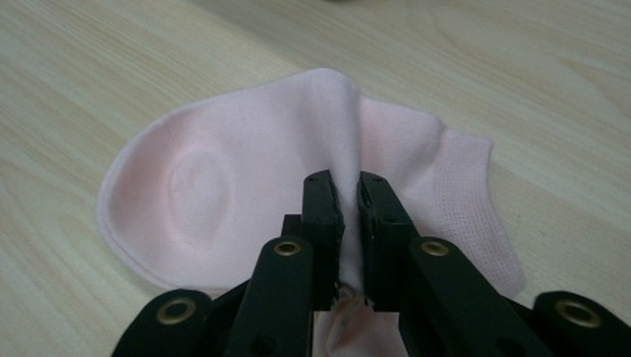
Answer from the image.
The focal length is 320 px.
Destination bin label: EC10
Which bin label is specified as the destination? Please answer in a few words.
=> Bin EC10
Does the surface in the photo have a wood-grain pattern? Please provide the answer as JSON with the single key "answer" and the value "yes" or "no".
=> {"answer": "yes"}
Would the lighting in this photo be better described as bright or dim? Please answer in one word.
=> Dim
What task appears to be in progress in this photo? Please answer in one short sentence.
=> The gripper is grasping a pink sock, apparently to pick it up or fold it.
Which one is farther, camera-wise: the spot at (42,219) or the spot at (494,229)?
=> the spot at (42,219)
